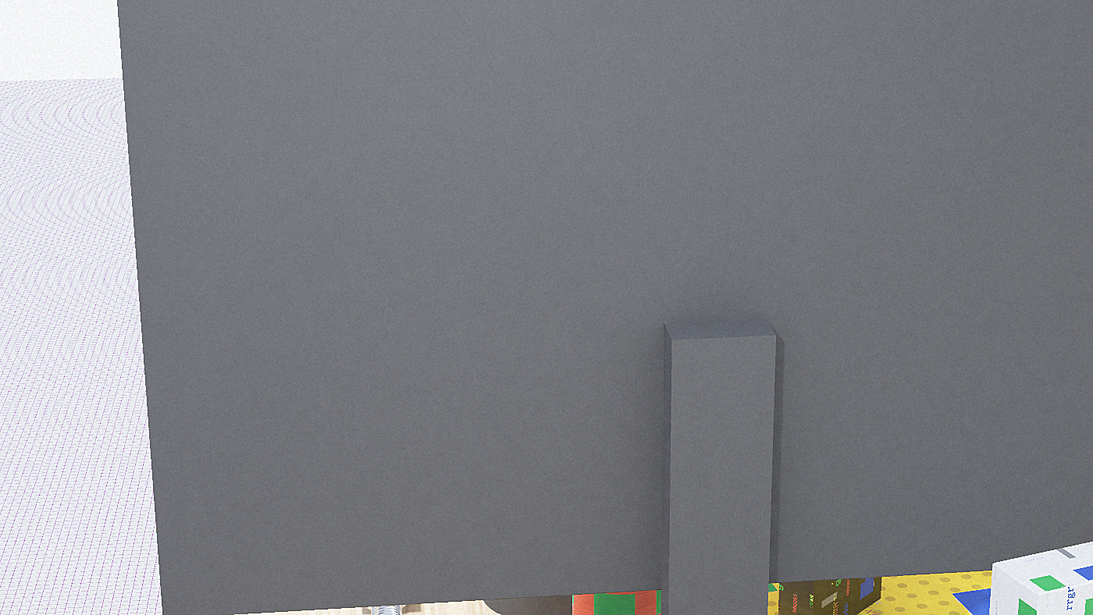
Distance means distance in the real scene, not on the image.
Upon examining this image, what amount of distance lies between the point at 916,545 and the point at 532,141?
32.2 cm

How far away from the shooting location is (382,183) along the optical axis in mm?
1105

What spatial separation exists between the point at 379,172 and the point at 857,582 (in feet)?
1.64

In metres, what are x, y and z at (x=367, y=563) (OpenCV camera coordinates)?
(-0.097, 0.139, 1.175)

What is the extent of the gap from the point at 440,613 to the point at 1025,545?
413mm

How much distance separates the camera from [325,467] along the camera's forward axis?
115.3cm

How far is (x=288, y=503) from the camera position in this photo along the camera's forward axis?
115.8 cm

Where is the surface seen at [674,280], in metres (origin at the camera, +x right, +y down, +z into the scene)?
(0.067, -0.014, 1.141)

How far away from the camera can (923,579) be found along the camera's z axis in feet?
4.86

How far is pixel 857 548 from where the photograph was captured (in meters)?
1.21

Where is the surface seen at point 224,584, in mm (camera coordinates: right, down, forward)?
(-174, 150, 1169)

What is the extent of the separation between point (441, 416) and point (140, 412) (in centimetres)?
253.9

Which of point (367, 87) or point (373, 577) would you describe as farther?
point (373, 577)

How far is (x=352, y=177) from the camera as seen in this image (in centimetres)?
110.2

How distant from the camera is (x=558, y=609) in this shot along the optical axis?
4.669 feet

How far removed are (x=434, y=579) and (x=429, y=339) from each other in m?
0.14

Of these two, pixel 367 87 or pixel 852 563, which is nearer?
pixel 367 87

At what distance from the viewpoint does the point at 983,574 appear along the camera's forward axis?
1.49 m

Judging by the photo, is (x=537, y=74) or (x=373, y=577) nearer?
(x=537, y=74)

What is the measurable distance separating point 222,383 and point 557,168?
20.8 centimetres

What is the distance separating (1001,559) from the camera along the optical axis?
47.95 inches
